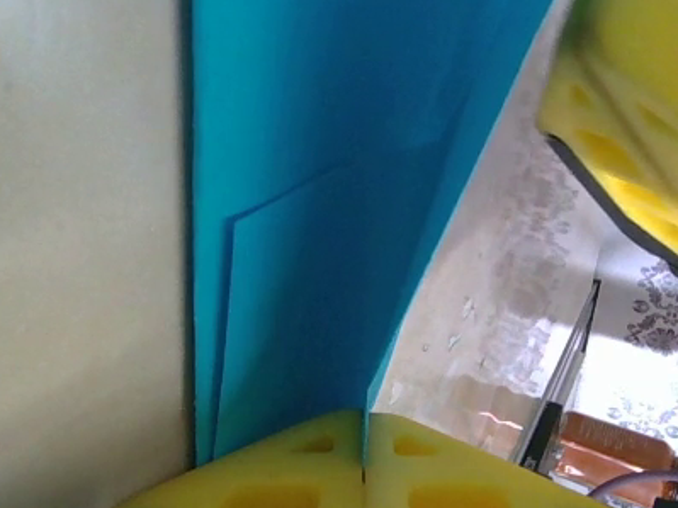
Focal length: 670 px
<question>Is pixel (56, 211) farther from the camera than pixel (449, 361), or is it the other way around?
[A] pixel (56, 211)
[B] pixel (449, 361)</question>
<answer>B</answer>
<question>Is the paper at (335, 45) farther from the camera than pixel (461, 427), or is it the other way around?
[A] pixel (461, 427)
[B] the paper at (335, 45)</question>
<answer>A</answer>
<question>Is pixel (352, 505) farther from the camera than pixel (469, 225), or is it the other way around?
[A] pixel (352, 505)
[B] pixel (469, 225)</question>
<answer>B</answer>
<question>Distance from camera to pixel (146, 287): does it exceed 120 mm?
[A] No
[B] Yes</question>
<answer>A</answer>
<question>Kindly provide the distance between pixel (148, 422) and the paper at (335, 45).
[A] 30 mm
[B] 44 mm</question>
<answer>B</answer>
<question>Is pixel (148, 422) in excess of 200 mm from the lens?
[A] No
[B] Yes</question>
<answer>A</answer>
